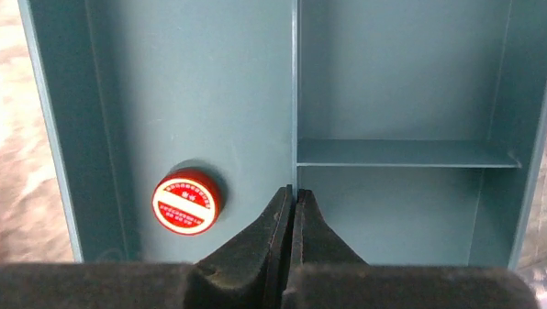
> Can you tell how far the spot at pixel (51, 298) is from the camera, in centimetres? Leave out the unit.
3.3
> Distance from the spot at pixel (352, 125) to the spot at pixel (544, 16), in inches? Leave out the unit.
2.8
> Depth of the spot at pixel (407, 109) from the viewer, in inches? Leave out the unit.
5.7
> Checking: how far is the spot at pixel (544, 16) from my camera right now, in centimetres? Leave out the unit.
11.1
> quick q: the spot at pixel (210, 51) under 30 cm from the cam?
yes
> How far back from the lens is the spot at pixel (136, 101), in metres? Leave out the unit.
0.155
